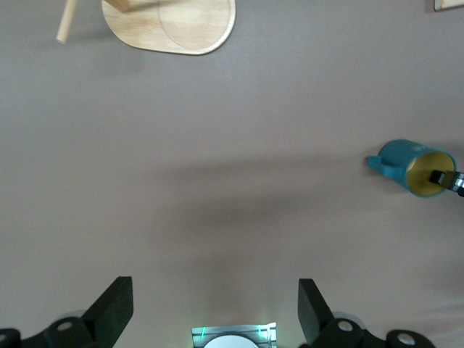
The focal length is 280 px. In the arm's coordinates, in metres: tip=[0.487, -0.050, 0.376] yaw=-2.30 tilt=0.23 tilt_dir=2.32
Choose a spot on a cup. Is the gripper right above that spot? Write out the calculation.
Cup: pixel (408, 162)
Where the gripper would land: (232, 147)
Offset right in the image ≈ 0.281 m
Offset up in the image ≈ -0.009 m
Image right, in the arm's axes = (cos(yaw), sin(yaw)) = (cos(-2.30), sin(-2.30)) = (-0.666, -0.746)
Image up, in the arm's axes = (-sin(yaw), cos(yaw)) = (0.746, -0.666)
Move = offset right × image right + offset up × image up = 0.281 × (-0.666, -0.746) + (-0.009) × (0.746, -0.666) = (-0.194, -0.204) m
New position = tip + move = (0.487, -0.050) + (-0.194, -0.204) = (0.293, -0.254) m
Distance to move = √((-0.194)² + (-0.204)²) = 0.282 m
Lined up (within 0.02 m)? 0.282 ≥ 0.02, so no
